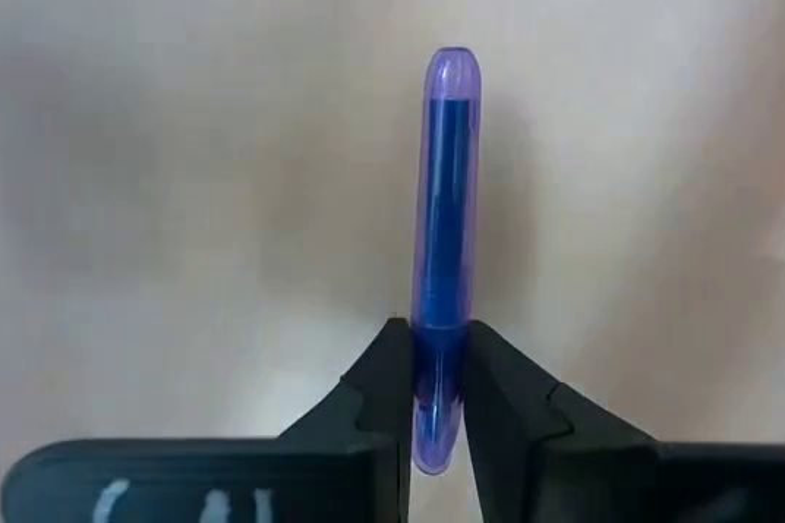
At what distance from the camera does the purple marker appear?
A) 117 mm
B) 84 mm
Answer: B)
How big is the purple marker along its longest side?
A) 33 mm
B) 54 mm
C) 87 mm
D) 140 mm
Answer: C)
